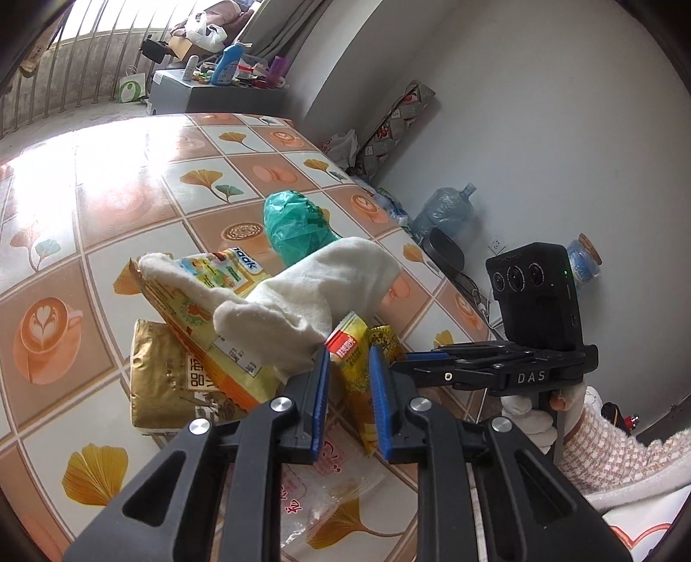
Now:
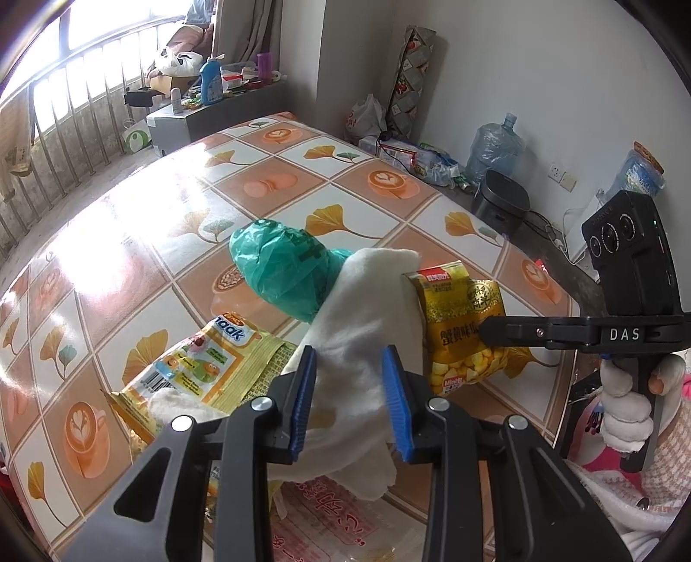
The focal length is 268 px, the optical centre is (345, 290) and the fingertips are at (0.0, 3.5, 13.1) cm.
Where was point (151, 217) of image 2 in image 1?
[166, 159]
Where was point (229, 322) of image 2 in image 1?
[245, 254]
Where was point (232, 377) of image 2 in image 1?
[244, 293]
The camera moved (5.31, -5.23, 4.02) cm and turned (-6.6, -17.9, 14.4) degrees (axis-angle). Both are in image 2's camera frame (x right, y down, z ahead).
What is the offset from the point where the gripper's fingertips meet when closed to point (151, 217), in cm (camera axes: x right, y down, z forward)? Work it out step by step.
Same point in image 1: (166, 159)
Lens distortion: too large to triangulate
Depth: about 23.4 cm
Right of the camera: about -21.8 cm
Down from the camera: about -8.2 cm
Offset = (right, down, depth) - fingertips = (-21.8, -8.2, 23.4) - (0.0, 3.5, 13.1) = (-21.8, -11.7, 10.3) cm
Is that point where the fingertips would close? no
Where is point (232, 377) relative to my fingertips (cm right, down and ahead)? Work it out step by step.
Same point in image 1: (244, 293)
Lens distortion: too large to triangulate
Depth: about 12.7 cm
Right of the camera: about -5.9 cm
Down from the camera: about 4.6 cm
Offset = (right, down, depth) - fingertips = (-5.9, 4.6, 12.7) - (0.0, 3.5, 13.1) = (-5.9, 1.1, -0.4) cm
Is that point where the fingertips would close? no
